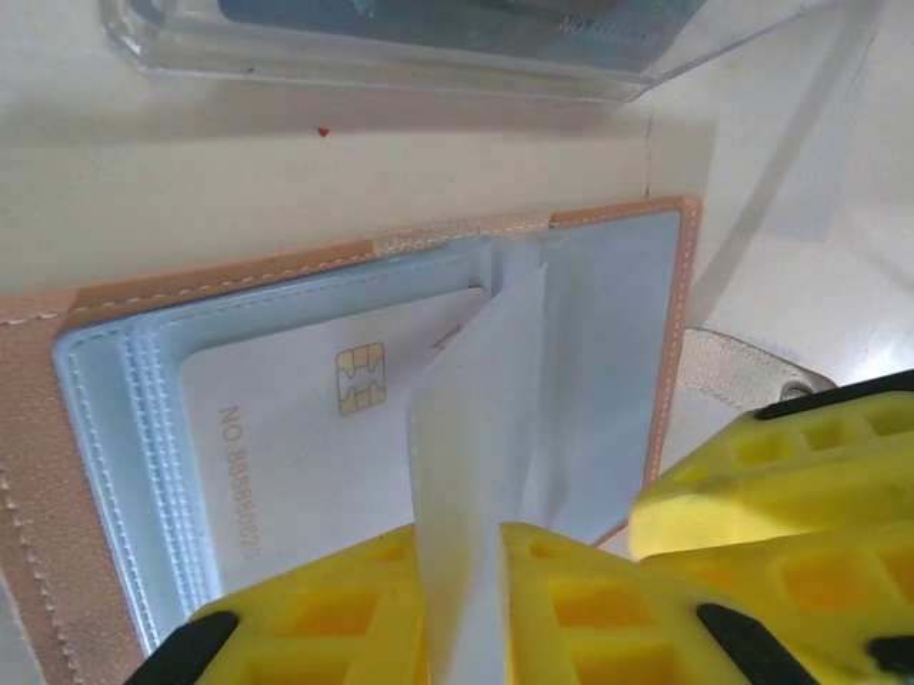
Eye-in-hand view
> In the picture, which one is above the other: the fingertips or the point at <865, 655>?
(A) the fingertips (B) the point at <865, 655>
(A)
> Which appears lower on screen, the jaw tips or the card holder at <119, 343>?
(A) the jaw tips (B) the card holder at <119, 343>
(A)
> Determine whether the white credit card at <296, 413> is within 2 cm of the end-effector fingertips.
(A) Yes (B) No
(B)
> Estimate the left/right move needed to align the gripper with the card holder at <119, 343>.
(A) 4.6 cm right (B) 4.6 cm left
(B)
